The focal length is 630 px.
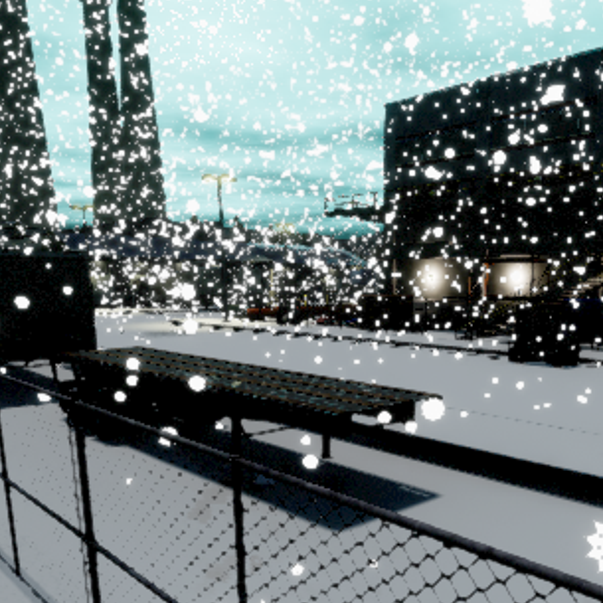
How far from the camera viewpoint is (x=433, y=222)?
144 feet

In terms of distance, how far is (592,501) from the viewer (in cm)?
877

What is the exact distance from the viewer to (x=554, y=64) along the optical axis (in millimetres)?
36930

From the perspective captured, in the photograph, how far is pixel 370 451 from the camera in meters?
12.1

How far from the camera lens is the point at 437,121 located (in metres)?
43.6

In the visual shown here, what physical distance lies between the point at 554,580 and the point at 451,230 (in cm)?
4249

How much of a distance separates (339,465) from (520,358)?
14.8 meters

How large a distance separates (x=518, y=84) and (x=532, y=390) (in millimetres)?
26580

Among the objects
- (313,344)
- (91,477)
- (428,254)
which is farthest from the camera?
(428,254)

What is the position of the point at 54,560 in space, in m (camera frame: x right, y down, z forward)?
(-2.62, 2.81, 6.80)

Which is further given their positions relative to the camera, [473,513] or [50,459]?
[50,459]

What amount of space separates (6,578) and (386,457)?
23.0ft

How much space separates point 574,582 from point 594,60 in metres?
39.1

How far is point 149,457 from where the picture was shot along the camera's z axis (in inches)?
479

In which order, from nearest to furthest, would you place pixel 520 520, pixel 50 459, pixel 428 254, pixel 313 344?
pixel 520 520
pixel 50 459
pixel 313 344
pixel 428 254

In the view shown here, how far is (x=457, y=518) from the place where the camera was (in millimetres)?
8279

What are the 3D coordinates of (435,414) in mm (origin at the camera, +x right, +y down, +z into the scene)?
(906, 759, 4071)

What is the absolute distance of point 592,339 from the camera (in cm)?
2624

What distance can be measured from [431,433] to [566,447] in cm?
248

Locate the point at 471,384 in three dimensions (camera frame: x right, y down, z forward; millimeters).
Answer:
(5319, 2610, 18957)

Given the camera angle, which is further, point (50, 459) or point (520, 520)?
point (50, 459)

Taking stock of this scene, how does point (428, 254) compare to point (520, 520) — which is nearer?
point (520, 520)

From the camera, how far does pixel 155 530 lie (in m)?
7.76
